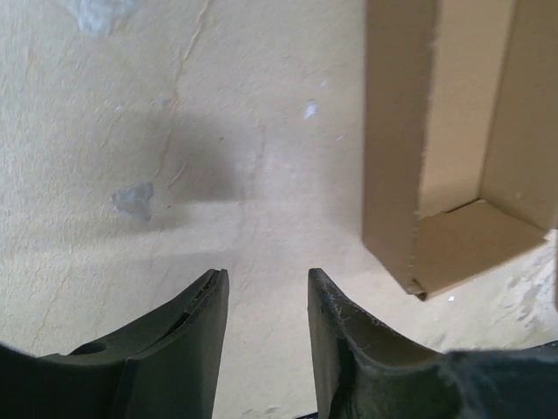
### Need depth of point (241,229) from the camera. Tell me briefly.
It's about 18.2 centimeters away.

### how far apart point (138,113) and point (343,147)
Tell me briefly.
Roughly 9.5 centimeters.

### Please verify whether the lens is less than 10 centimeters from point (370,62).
No

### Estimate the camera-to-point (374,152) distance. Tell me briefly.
Depth: 18.3 centimeters.

